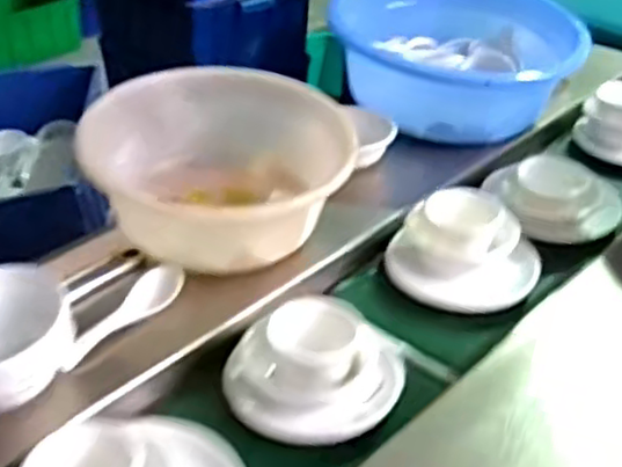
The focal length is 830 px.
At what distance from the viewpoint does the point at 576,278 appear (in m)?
0.801

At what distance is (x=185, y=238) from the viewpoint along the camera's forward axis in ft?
2.546

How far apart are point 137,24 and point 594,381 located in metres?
1.745

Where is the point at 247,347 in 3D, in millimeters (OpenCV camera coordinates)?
(-54, 96, 702)

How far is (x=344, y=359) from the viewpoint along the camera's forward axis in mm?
685

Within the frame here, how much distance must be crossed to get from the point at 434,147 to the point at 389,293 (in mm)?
258

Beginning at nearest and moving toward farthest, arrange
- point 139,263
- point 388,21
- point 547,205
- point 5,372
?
point 5,372 < point 139,263 < point 547,205 < point 388,21

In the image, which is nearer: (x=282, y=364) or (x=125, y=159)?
(x=282, y=364)

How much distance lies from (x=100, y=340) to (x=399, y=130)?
0.446 metres

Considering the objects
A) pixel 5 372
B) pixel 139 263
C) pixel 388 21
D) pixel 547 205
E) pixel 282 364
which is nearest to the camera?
pixel 5 372

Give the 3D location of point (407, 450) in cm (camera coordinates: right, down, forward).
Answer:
(7.1, 16.1, 61.2)

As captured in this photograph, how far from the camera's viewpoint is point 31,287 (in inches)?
27.76

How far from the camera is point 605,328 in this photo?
0.738 meters

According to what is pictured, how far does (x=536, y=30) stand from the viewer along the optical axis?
3.689 ft

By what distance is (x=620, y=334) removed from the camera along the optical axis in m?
0.733

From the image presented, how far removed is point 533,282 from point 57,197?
947mm

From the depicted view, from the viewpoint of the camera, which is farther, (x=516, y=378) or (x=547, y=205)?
(x=547, y=205)

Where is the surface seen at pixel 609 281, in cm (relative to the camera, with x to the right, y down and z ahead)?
(28.9, 4.6, 79.2)

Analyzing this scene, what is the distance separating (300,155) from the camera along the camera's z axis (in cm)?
96.6

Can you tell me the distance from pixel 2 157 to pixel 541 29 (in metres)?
1.113

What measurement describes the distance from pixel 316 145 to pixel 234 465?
1.457 ft

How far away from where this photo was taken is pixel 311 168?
3.165ft

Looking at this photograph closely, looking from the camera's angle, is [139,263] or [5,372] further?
[139,263]
